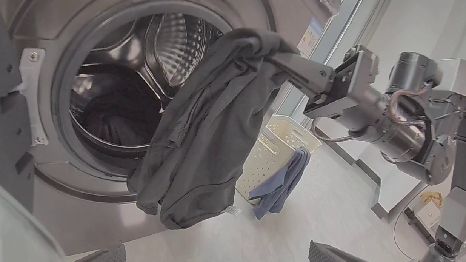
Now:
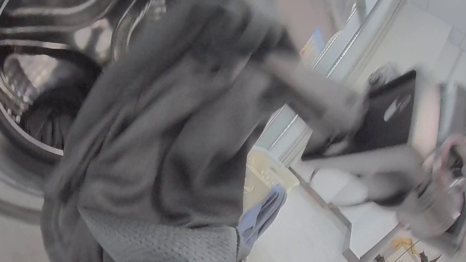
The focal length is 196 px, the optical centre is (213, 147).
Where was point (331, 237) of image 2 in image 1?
[361, 193]
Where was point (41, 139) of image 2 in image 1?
[103, 140]
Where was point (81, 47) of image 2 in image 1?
[115, 58]
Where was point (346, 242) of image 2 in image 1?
[376, 197]
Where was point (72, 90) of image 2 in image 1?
[115, 94]
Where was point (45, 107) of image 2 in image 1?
[97, 113]
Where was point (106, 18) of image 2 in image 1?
[134, 34]
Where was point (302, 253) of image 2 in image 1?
[331, 209]
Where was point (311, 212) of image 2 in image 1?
[339, 170]
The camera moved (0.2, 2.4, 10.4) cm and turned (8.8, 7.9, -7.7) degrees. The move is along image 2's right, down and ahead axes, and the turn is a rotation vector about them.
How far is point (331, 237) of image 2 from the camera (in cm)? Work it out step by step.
Match in image 1: (361, 193)
Lens distortion: too large to triangulate
Depth ≈ 157.7 cm
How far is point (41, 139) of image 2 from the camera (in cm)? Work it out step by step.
Match in image 1: (103, 140)
Lens distortion: too large to triangulate
Depth ≈ 31.1 cm
